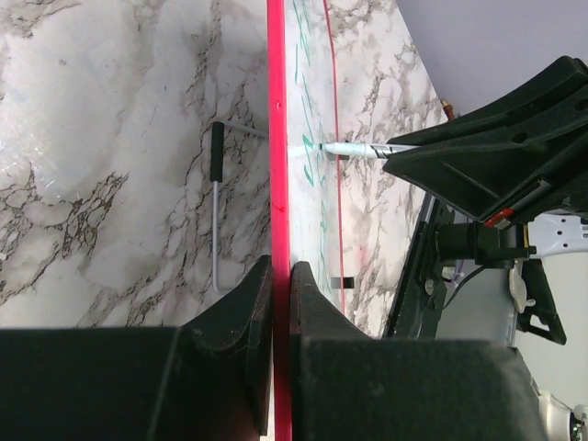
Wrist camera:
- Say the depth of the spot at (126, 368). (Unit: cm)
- 3.2 centimeters
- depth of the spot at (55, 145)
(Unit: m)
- 0.228 meters
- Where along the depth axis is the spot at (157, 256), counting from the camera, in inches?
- 10.7 inches
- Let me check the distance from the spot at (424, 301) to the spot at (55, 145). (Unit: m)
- 0.539 meters
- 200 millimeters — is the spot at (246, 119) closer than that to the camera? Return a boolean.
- False
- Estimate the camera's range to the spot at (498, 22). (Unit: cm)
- 60.3 centimeters
